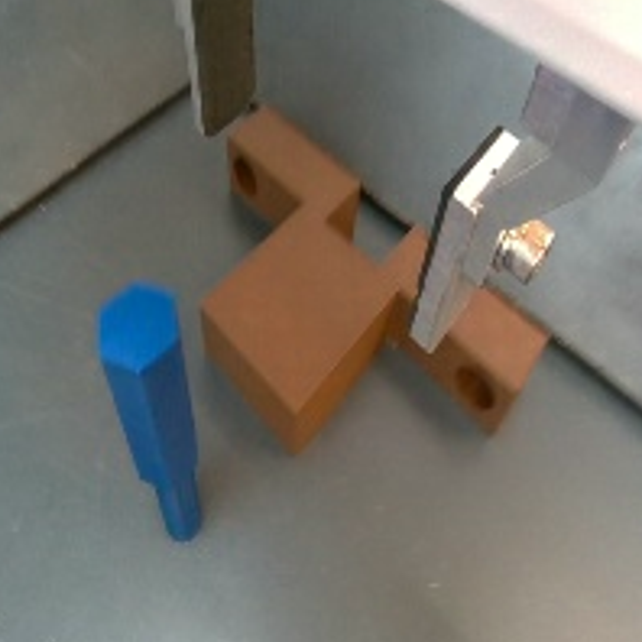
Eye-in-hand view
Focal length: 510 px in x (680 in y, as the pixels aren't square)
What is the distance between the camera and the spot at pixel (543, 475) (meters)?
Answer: 0.234
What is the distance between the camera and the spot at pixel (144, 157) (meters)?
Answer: 0.309
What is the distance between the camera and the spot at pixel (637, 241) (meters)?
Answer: 0.247
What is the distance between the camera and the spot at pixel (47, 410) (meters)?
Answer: 0.224
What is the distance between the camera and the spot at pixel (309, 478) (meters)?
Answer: 0.222
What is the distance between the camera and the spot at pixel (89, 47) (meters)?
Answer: 0.293
